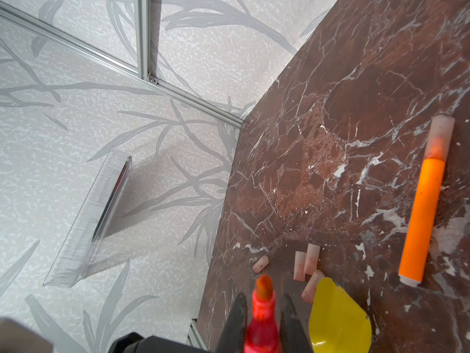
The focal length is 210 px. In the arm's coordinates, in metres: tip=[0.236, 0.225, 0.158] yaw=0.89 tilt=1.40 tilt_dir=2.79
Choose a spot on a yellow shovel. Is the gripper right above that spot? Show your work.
Yellow shovel: at (339, 317)
Spot straight below the gripper: (440, 330)
Offset right in the picture ~ -0.075 m
Offset up in the picture ~ 0.019 m
Picture right, in the arm's axes = (cos(yaw), sin(yaw)) = (cos(0.89), sin(0.89)) = (0.629, 0.777)
Picture up, in the arm's axes = (-sin(yaw), cos(yaw)) = (-0.777, 0.629)
Move = offset right * picture right + offset up * picture up = -0.075 * (0.629, 0.777) + 0.019 * (-0.777, 0.629) = (-0.062, -0.046) m
New position = tip + move = (0.236, 0.225) + (-0.062, -0.046) = (0.174, 0.179) m
Length of the move = sqrt((-0.062)**2 + (-0.046)**2) = 0.077 m
Lined up (within 0.02 m)? 0.077 >= 0.02, so no
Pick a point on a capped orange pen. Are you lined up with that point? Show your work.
Capped orange pen: at (424, 216)
Spot straight below the gripper: (440, 330)
Offset right in the picture ~ 0.033 m, after correcting for the viewing angle (in raw pixels, the point is left of the landing spot)
Offset up in the picture ~ 0.068 m
Picture right, in the arm's axes = (cos(yaw), sin(yaw)) = (cos(0.89), sin(0.89)) = (0.629, 0.777)
Picture up, in the arm's axes = (-sin(yaw), cos(yaw)) = (-0.777, 0.629)
Move = offset right * picture right + offset up * picture up = 0.033 * (0.629, 0.777) + 0.068 * (-0.777, 0.629) = (-0.032, 0.068) m
New position = tip + move = (0.236, 0.225) + (-0.032, 0.068) = (0.204, 0.293) m
Length of the move = sqrt((-0.032)**2 + 0.068**2) = 0.075 m
Lined up (within 0.02 m)? 0.075 >= 0.02, so no
